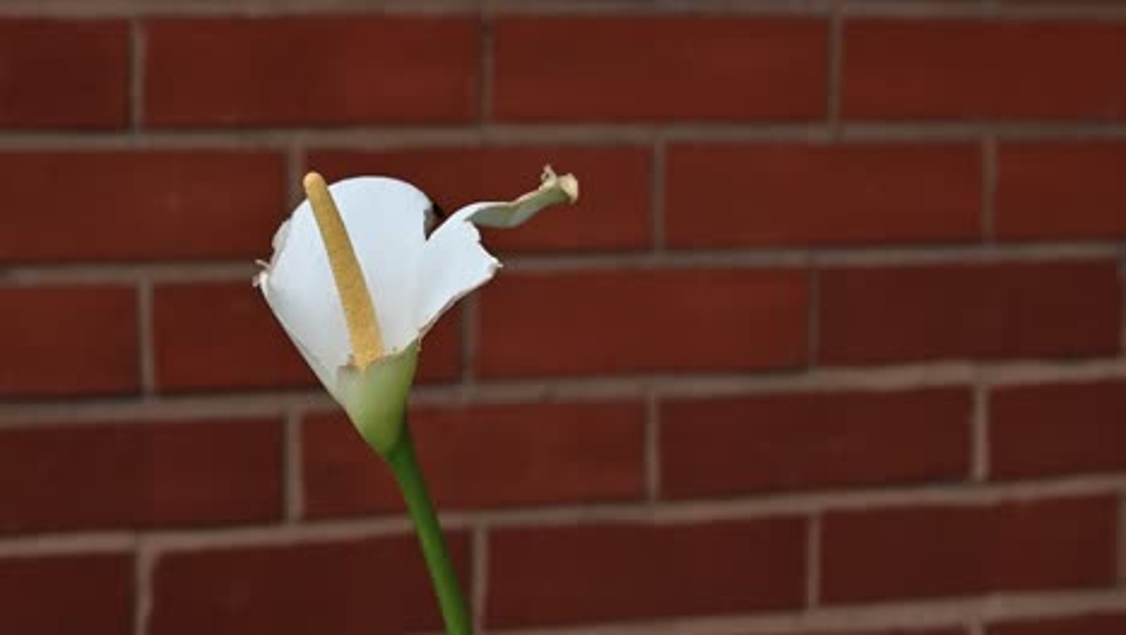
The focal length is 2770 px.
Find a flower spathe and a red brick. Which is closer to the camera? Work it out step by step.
Flower spathe: pixel (386, 282), depth: about 99.7 cm
Red brick: pixel (484, 458), depth: about 164.8 cm
Depths: 99.7 < 164.8
Closer: flower spathe
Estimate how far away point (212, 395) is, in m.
1.598
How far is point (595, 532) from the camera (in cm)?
168.3
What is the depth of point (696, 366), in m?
1.683
